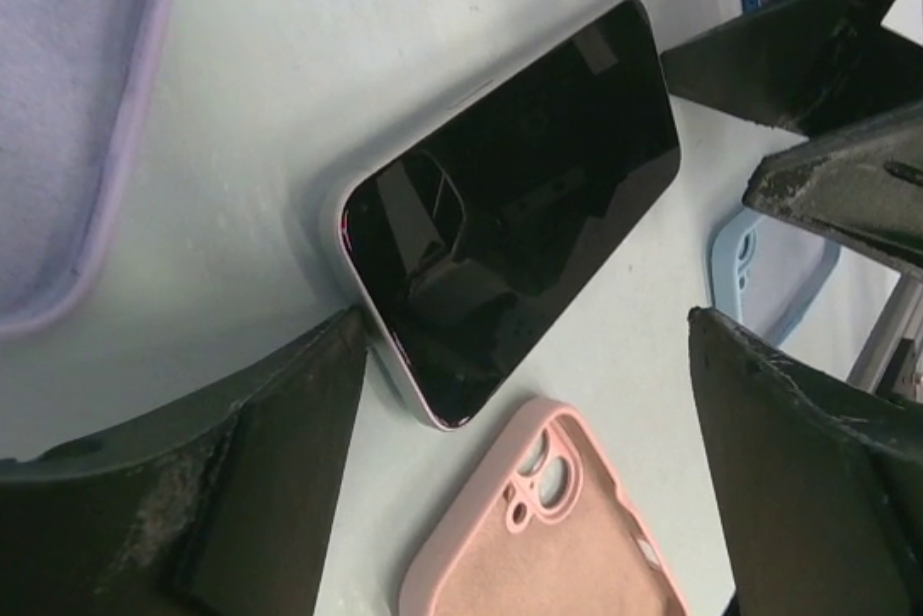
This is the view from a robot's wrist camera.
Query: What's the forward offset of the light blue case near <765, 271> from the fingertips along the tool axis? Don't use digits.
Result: Twelve centimetres
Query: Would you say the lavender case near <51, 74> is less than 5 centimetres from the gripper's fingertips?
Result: Nope
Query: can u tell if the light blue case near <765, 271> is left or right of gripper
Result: Right
